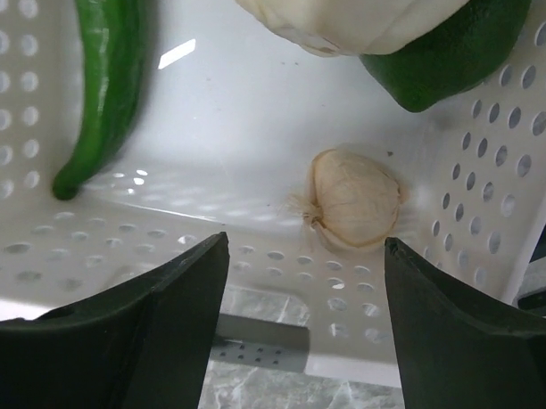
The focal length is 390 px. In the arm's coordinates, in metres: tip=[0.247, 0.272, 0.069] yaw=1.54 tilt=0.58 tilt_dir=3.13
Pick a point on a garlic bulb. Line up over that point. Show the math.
Garlic bulb: at (353, 200)
Going straight down, the gripper lands at: (310, 198)
Offset right in the picture ≈ 0.023 m
Offset up in the picture ≈ 0.002 m
Picture right, in the arm's axes = (cos(yaw), sin(yaw)) = (cos(1.54), sin(1.54)) = (0.031, 1.000)
Picture up, in the arm's axes = (-sin(yaw), cos(yaw)) = (-1.000, 0.031)
Move = offset right × picture right + offset up × picture up = 0.023 × (0.031, 1.000) + 0.002 × (-1.000, 0.031) = (-0.001, 0.023) m
Goal = tip + move = (0.247, 0.272) + (-0.001, 0.023) = (0.246, 0.295) m
Distance to move = √((-0.001)² + 0.023²) = 0.023 m
Lined up already (within 0.02 m)? 0.023 ≥ 0.02, so no
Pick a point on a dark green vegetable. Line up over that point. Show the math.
Dark green vegetable: at (456, 59)
Going straight down, the gripper lands at: (310, 198)
Offset right in the picture ≈ 0.054 m
Offset up in the picture ≈ 0.068 m
Picture right, in the arm's axes = (cos(yaw), sin(yaw)) = (cos(1.54), sin(1.54)) = (0.031, 1.000)
Picture up, in the arm's axes = (-sin(yaw), cos(yaw)) = (-1.000, 0.031)
Move = offset right × picture right + offset up × picture up = 0.054 × (0.031, 1.000) + 0.068 × (-1.000, 0.031) = (-0.066, 0.056) m
Goal = tip + move = (0.247, 0.272) + (-0.066, 0.056) = (0.181, 0.328) m
Distance to move = √((-0.066)² + 0.056²) = 0.087 m
Lined up already (within 0.02 m)? 0.087 ≥ 0.02, so no
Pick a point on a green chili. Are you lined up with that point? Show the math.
Green chili: at (103, 72)
Going straight down, the gripper lands at: (310, 198)
Offset right in the picture ≈ -0.085 m
Offset up in the picture ≈ 0.064 m
Picture right, in the arm's axes = (cos(yaw), sin(yaw)) = (cos(1.54), sin(1.54)) = (0.031, 1.000)
Picture up, in the arm's axes = (-sin(yaw), cos(yaw)) = (-1.000, 0.031)
Move = offset right × picture right + offset up × picture up = -0.085 × (0.031, 1.000) + 0.064 × (-1.000, 0.031) = (-0.067, -0.083) m
Goal = tip + move = (0.247, 0.272) + (-0.067, -0.083) = (0.180, 0.189) m
Distance to move = √((-0.067)² + (-0.083)²) = 0.107 m
Lined up (within 0.02 m)? 0.107 ≥ 0.02, so no
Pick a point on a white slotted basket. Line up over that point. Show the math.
White slotted basket: at (487, 161)
Going straight down, the gripper lands at: (310, 198)
Offset right in the picture ≈ 0.075 m
Offset up in the picture ≈ 0.028 m
Picture right, in the arm's axes = (cos(yaw), sin(yaw)) = (cos(1.54), sin(1.54)) = (0.031, 1.000)
Picture up, in the arm's axes = (-sin(yaw), cos(yaw)) = (-1.000, 0.031)
Move = offset right × picture right + offset up × picture up = 0.075 × (0.031, 1.000) + 0.028 × (-1.000, 0.031) = (-0.026, 0.076) m
Goal = tip + move = (0.247, 0.272) + (-0.026, 0.076) = (0.221, 0.348) m
Distance to move = √((-0.026)² + 0.076²) = 0.080 m
Lined up already (within 0.02 m)? 0.080 ≥ 0.02, so no
